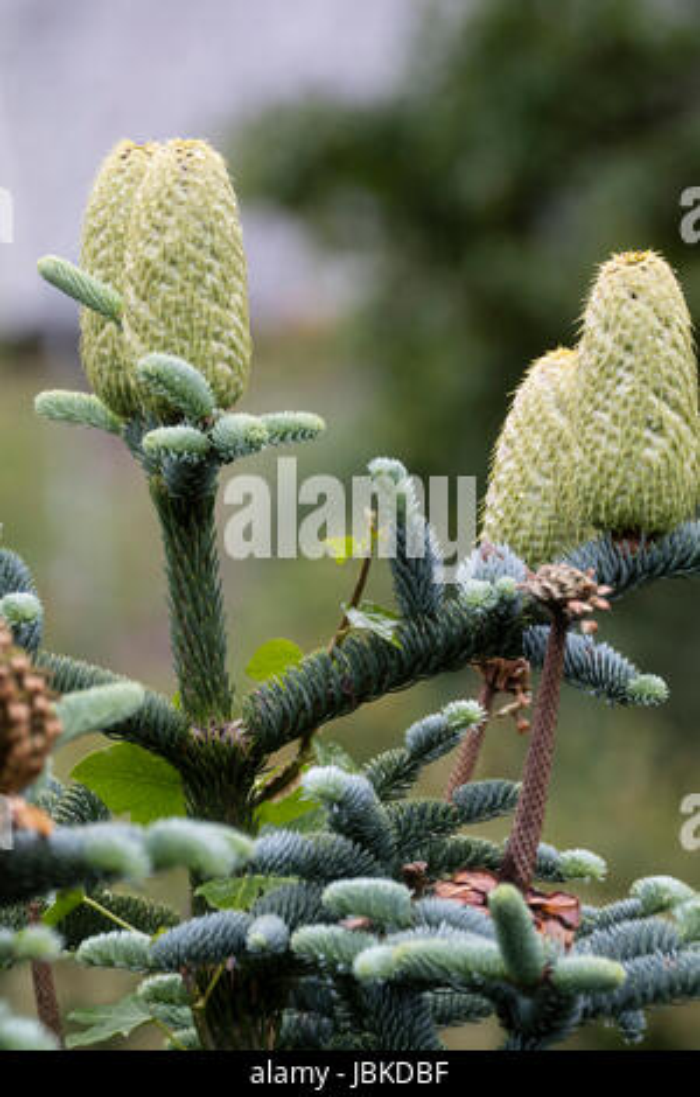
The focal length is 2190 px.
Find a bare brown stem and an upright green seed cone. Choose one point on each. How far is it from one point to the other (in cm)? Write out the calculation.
Bare brown stem: at (537, 764), depth ≈ 97.4 cm
Upright green seed cone: at (166, 271), depth ≈ 101.2 cm
Difference across the image ≈ 28.0 cm
Depth difference = 101.2 − 97.4 = 3.8 cm
Straight-line distance = √(difference across the image² + depth difference²) = √(28.0² + 3.8²) = 28.3 cm
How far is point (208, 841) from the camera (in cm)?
81.7
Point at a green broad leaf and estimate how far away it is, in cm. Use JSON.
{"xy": [134, 783], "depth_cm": 106.7}
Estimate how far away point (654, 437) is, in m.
1.012
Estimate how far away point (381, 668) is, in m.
1.031
